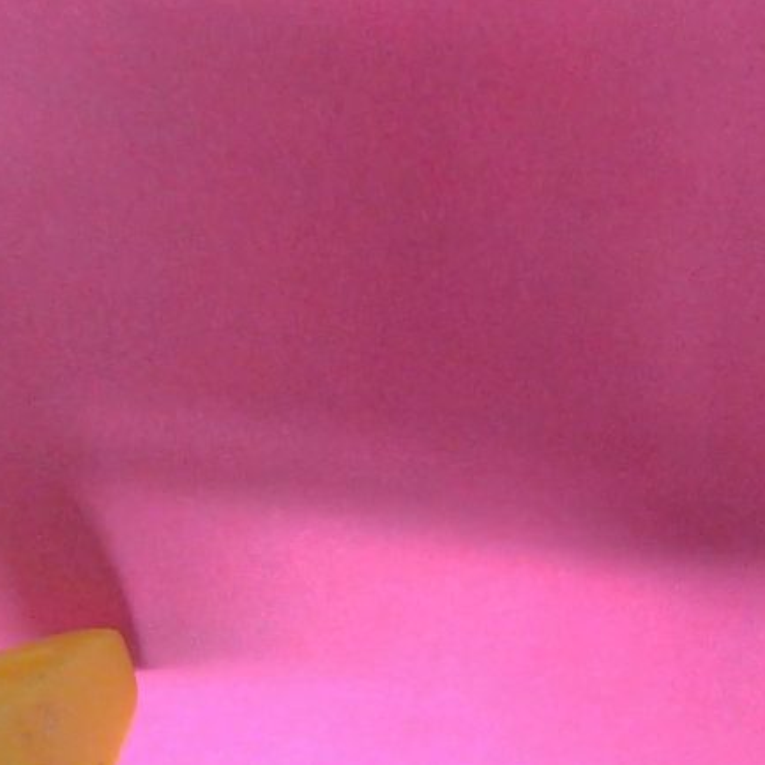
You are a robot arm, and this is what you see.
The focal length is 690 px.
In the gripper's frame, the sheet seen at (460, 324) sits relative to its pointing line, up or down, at 1.8 inches up.
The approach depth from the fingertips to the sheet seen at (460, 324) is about 0.3 inches.
